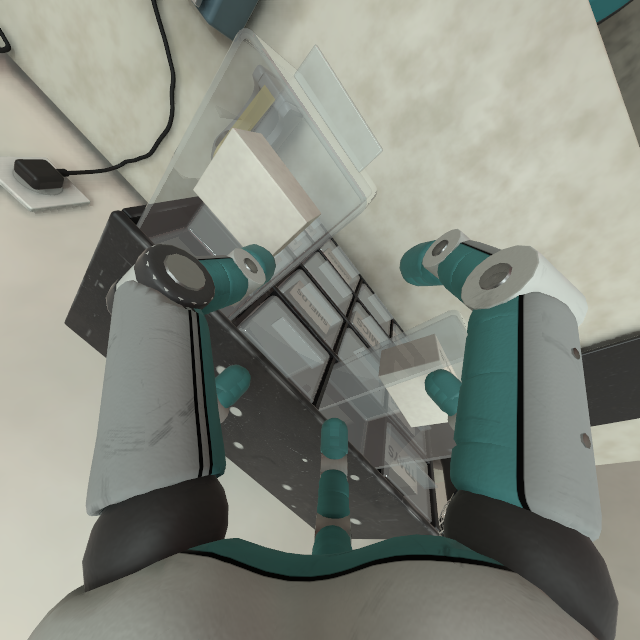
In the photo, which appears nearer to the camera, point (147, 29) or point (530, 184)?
point (530, 184)

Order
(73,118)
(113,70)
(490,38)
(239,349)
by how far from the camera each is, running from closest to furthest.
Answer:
(239,349)
(490,38)
(113,70)
(73,118)

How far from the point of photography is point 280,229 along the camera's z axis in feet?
0.54

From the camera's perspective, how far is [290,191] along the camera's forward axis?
6.39 inches

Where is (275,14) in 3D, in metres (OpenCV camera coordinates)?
(-0.054, -0.373, 0.306)

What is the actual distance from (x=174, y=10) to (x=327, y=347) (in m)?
0.48

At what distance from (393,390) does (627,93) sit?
132.8 centimetres

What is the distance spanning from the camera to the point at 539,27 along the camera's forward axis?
0.844ft

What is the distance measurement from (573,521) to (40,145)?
0.69 m

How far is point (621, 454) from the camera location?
49.0 cm

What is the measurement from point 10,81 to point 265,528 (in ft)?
2.77

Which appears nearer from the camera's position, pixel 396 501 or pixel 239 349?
pixel 239 349

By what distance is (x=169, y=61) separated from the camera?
1.166 ft

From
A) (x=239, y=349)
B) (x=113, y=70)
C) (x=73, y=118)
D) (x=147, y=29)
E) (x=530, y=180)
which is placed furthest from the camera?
(x=73, y=118)

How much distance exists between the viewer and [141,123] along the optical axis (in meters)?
0.42

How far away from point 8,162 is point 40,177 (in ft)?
0.17

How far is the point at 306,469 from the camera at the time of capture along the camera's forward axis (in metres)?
0.25

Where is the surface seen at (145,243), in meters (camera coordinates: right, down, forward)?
(-0.113, -0.050, 0.162)

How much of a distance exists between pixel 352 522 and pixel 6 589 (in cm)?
31.7

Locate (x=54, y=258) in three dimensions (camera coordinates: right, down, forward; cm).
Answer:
(-37.2, -8.6, 35.0)

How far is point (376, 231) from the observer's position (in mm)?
402

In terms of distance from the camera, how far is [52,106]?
17.79 inches

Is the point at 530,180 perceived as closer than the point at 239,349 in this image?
No
